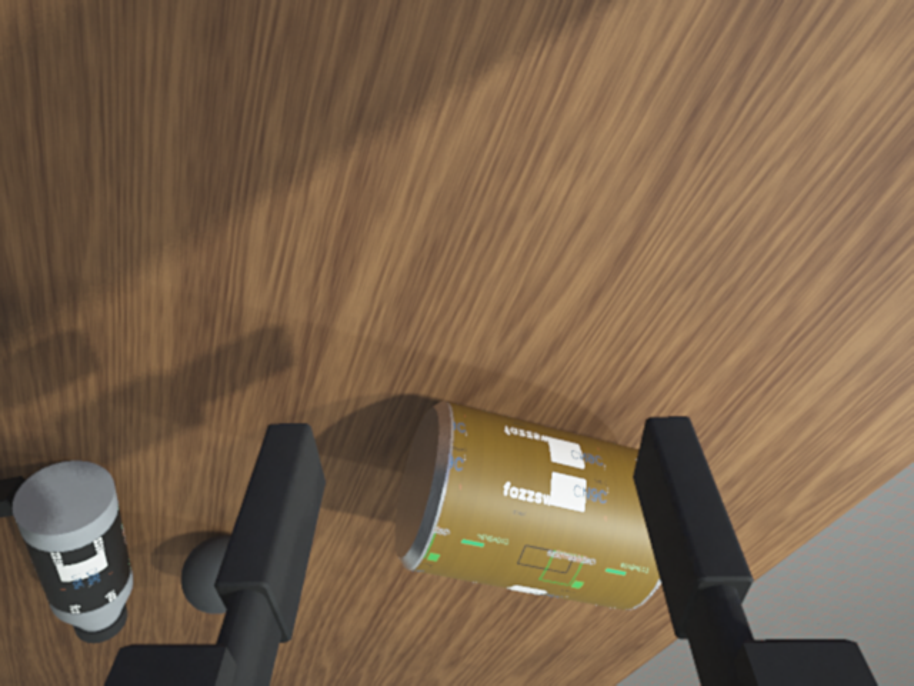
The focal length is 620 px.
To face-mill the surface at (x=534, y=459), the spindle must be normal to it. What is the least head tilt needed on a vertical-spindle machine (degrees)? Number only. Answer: 83
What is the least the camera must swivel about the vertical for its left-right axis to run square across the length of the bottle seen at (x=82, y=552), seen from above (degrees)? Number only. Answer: 13
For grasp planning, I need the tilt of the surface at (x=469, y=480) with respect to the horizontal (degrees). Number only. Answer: 60
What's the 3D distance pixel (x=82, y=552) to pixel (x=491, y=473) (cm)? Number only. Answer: 21.8
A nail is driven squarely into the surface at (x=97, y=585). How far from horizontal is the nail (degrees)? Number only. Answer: 47
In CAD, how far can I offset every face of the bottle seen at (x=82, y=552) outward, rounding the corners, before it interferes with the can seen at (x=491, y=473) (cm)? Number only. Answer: 14.6
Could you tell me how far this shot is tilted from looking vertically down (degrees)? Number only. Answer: 41
